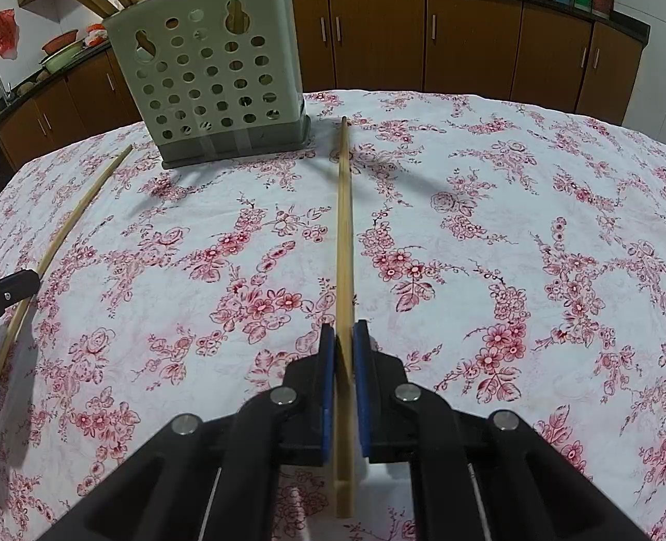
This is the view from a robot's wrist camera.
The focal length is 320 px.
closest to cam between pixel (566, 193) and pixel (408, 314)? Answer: pixel (408, 314)
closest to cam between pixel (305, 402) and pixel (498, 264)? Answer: pixel (305, 402)
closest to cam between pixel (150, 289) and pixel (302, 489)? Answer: pixel (302, 489)
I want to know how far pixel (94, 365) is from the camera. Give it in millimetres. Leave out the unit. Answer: 131
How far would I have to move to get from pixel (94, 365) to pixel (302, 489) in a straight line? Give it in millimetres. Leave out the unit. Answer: 126
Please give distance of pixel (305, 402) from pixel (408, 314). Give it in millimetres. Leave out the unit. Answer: 77
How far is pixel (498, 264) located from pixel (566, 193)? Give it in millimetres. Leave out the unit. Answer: 106
